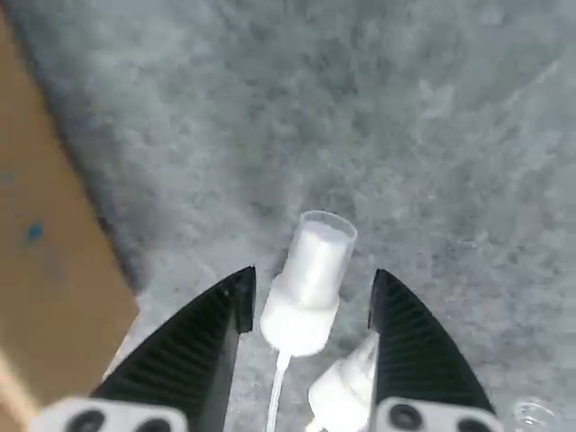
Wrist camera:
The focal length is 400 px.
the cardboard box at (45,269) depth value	10.6 centimeters.
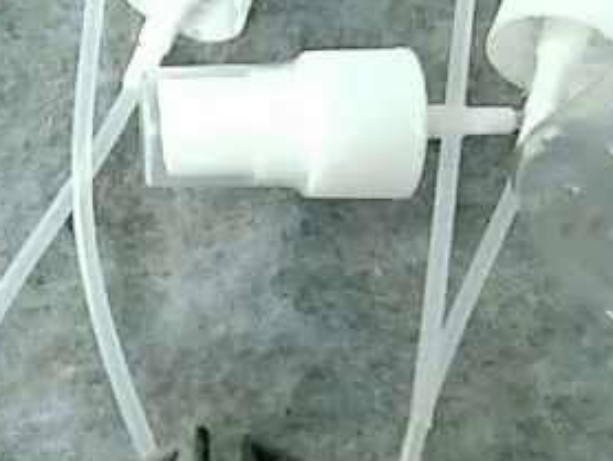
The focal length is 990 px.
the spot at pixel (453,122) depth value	15.0 centimeters.
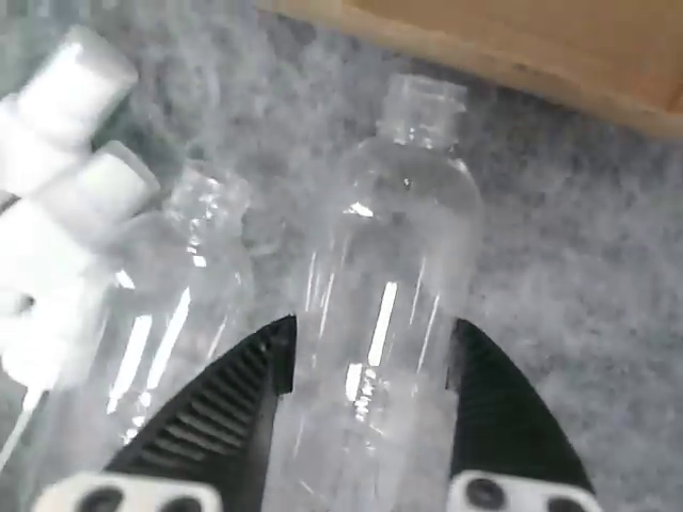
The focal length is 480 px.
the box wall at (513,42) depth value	12.4 centimeters.
